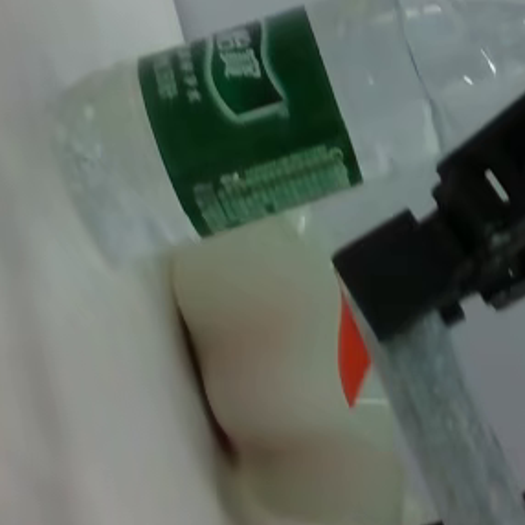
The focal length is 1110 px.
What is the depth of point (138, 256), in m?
0.344
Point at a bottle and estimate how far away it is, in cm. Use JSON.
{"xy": [235, 127], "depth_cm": 32.2}
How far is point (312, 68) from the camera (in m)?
0.328
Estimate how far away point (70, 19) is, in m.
0.409
